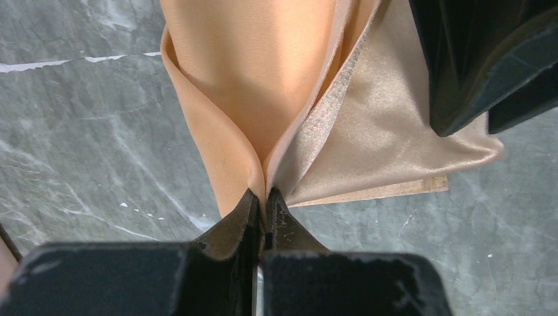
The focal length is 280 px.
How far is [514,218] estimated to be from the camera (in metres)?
0.15

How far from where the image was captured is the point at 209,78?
15.0cm

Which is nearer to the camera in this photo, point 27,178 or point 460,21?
point 460,21

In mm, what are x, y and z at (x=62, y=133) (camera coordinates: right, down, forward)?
(-150, -18, 195)

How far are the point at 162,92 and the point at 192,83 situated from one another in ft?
0.09

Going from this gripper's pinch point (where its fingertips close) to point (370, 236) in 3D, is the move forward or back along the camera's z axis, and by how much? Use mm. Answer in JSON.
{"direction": "forward", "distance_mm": 26}

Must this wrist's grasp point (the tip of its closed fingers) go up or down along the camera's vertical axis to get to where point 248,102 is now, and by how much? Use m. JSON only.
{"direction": "up", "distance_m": 0.048}

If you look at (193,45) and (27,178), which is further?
(27,178)

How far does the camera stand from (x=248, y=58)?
0.14 meters

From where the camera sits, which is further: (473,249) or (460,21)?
(473,249)

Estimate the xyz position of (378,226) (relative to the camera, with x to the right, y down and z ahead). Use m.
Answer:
(0.060, 0.040, 0.172)

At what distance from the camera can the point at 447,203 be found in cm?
15.8

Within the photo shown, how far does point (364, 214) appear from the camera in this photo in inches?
6.71

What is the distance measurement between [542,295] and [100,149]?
0.961 ft

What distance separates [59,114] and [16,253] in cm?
16.3

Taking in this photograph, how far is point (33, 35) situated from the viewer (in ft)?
0.56

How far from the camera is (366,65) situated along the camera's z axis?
0.444 ft

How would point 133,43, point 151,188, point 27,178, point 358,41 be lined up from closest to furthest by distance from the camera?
point 358,41 < point 133,43 < point 151,188 < point 27,178

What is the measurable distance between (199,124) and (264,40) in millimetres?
56

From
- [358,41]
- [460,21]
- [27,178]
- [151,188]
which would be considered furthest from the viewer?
[27,178]

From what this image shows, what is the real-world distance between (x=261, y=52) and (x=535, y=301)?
0.709 feet

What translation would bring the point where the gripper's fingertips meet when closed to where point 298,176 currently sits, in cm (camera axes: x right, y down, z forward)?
(1.7, -0.8, 0.2)

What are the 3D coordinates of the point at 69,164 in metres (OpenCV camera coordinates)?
(-0.151, 0.003, 0.204)

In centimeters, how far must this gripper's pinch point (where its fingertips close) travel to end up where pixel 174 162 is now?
7.3

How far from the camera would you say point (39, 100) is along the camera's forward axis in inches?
7.39

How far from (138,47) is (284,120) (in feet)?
0.31

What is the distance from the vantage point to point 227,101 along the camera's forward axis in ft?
0.50
